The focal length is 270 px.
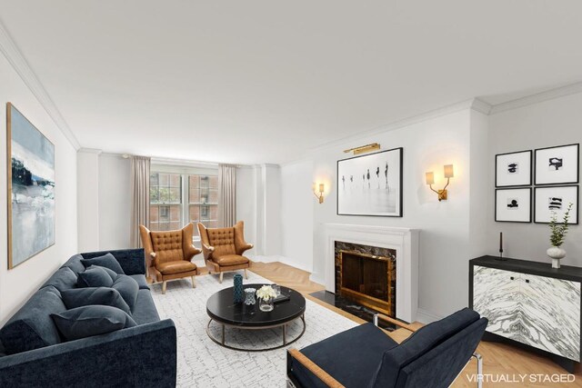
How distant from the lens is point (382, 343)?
2.07 metres

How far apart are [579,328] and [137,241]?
270 inches

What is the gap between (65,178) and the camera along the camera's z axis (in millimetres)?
3836

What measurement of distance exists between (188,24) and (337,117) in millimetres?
2233

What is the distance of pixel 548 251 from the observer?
262cm

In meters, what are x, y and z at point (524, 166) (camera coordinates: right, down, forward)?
(2.58, -0.30, 2.99)

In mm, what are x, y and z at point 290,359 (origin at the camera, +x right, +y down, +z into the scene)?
(-3, 1096, 1789)

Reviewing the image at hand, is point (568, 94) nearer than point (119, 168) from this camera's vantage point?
Yes

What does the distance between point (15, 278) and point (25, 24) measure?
5.71ft

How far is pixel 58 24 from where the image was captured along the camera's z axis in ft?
5.57

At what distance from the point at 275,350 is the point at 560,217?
3216 millimetres

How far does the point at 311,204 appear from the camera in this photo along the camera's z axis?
6.27m

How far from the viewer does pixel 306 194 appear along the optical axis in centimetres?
646

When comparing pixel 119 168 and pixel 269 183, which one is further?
pixel 269 183

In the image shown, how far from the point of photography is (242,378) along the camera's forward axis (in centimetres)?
239

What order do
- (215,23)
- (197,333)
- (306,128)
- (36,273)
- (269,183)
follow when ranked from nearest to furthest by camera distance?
(215,23)
(36,273)
(197,333)
(306,128)
(269,183)

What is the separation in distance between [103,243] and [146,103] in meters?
4.25

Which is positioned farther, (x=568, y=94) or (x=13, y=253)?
(x=568, y=94)

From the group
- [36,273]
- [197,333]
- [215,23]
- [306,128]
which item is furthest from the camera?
[306,128]

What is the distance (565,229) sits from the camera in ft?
8.59

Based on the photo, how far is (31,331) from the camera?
1521 millimetres

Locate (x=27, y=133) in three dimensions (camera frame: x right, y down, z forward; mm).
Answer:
(-2179, -504, 2236)

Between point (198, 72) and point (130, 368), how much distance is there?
7.29 ft
